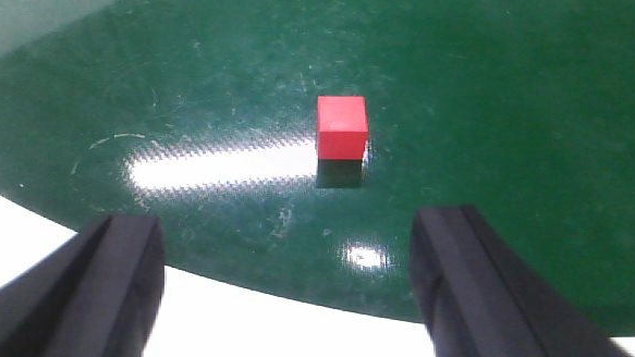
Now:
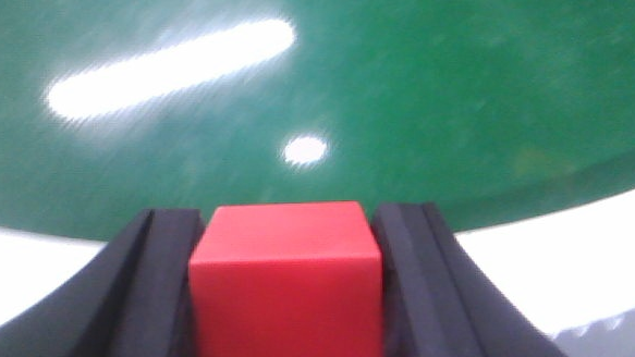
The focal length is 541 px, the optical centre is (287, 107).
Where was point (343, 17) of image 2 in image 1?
[457, 99]
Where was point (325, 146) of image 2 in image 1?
hidden
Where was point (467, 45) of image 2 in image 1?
[588, 146]
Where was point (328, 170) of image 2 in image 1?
hidden
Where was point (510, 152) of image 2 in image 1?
[631, 263]
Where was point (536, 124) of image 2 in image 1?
out of view
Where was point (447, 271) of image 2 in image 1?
on the gripper
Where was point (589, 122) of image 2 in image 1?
out of view
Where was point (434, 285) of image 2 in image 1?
on the gripper
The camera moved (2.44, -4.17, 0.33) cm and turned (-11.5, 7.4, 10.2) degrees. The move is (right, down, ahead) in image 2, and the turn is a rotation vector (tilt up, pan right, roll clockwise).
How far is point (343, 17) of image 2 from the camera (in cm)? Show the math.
Same point in image 1: (457, 99)
Lens distortion: small
With the camera's turn undone = (457, 99) rotated by (11.5, -7.4, -10.2) degrees = (373, -33)
Parallax in y = -33 − 17 = -50 px
Pixels from centre = -33 − 107 = -140 px
Depth = (focal length × move down − pixels from centre × move ahead) ÷ parallax = (541 × (-4.17) − (-140) × 0.33) ÷ (-50) = (-2255.97 − (-46.2)) ÷ (-50) = -2209.77 ÷ (-50) = 44.2 cm
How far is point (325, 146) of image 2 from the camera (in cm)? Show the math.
Same point in image 1: hidden, so can't triangulate
Depth ≈ 38.2 cm
